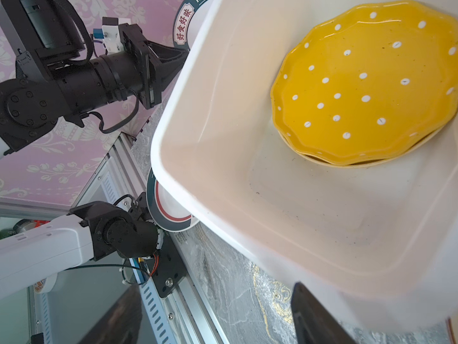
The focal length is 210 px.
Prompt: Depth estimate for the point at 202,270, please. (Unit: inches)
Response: 14.1 inches

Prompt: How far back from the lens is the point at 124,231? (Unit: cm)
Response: 33.2 centimeters

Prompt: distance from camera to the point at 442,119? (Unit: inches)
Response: 8.7 inches

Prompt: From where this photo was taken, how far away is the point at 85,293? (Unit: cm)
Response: 50.0 centimeters

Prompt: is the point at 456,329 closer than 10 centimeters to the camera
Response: no

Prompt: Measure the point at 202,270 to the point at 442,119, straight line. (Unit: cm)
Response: 34.9 centimeters

